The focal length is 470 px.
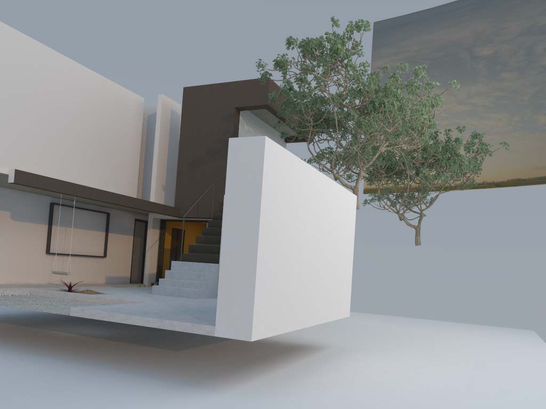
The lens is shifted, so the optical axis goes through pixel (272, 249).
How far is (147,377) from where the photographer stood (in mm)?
5950

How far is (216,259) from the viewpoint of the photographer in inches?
412

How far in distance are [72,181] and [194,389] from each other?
28.8 ft

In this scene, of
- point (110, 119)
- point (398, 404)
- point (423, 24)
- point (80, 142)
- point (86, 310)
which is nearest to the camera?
point (398, 404)

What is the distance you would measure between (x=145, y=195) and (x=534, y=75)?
16239mm

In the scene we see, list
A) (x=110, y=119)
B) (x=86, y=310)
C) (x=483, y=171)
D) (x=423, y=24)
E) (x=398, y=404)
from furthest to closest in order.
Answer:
(x=423, y=24)
(x=483, y=171)
(x=110, y=119)
(x=86, y=310)
(x=398, y=404)

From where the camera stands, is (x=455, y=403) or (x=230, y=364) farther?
(x=230, y=364)

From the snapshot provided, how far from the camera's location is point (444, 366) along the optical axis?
8077 mm

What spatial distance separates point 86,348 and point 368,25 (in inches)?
304

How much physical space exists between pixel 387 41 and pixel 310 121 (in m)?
15.1

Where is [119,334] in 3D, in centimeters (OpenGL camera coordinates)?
(-295, -165, -906)

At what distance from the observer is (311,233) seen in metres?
6.97

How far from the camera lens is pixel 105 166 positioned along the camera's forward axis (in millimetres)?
13370

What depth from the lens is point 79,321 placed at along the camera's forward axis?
10485 mm

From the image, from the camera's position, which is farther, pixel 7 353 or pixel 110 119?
pixel 110 119

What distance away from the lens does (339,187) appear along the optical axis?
8139 mm

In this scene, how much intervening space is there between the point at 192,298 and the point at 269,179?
15.2ft

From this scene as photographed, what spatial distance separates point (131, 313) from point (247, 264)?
1890mm

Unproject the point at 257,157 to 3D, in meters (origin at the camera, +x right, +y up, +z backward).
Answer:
(-0.18, 1.05, -5.44)

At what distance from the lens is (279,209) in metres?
5.87

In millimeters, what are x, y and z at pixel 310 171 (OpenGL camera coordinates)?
(544, 1126, -6808)

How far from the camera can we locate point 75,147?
12.4m
